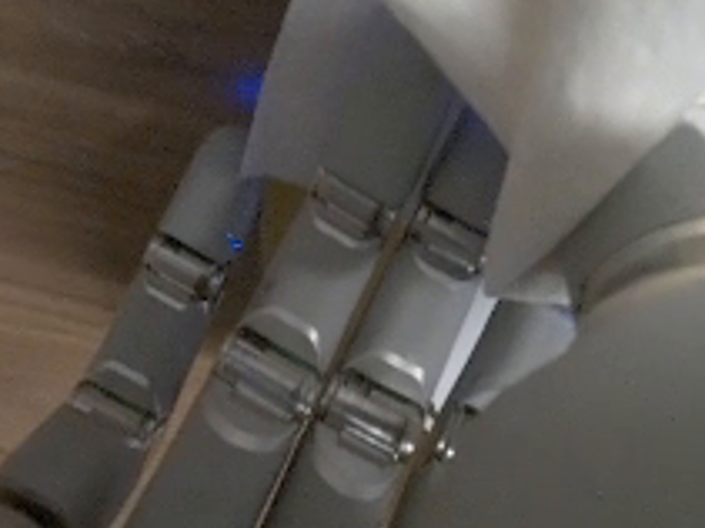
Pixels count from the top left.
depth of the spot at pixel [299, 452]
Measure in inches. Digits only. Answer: 3.9
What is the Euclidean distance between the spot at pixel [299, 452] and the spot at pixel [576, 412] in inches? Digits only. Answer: 1.8
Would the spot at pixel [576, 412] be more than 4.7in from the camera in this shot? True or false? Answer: false
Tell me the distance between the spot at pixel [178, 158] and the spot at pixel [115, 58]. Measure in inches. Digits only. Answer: 0.7
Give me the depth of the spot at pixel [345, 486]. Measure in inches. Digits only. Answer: 3.8
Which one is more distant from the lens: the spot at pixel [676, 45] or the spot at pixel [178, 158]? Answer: spot at pixel [178, 158]
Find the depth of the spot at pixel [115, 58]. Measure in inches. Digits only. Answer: 5.1
